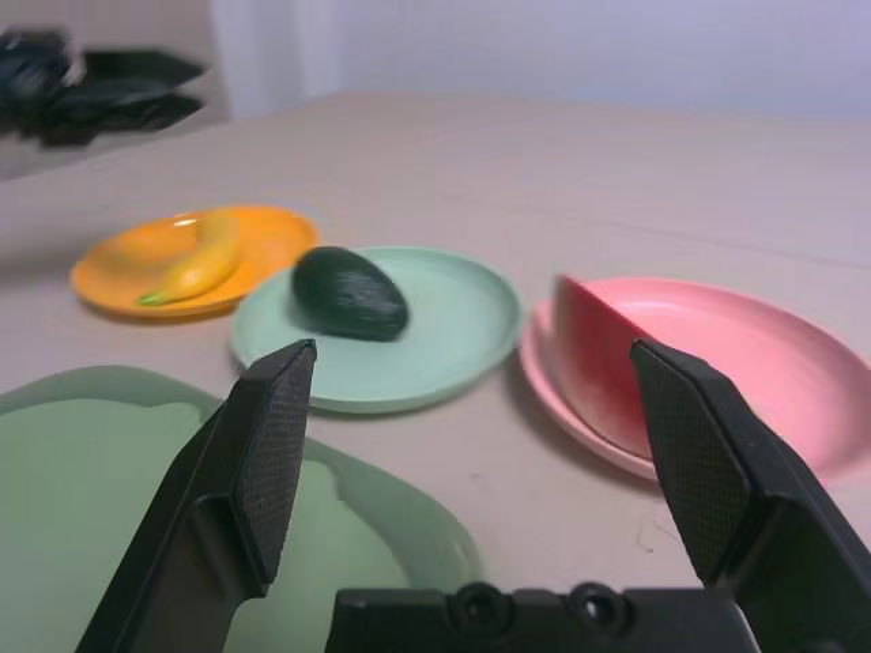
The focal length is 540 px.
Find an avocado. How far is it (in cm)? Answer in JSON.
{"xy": [349, 299], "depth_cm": 34.0}
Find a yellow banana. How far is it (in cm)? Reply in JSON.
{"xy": [212, 261], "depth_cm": 41.2}
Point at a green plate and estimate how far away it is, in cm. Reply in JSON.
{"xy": [467, 313], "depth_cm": 37.5}
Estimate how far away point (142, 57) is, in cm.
36.4
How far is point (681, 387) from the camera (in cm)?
10.2
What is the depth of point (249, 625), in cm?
20.3
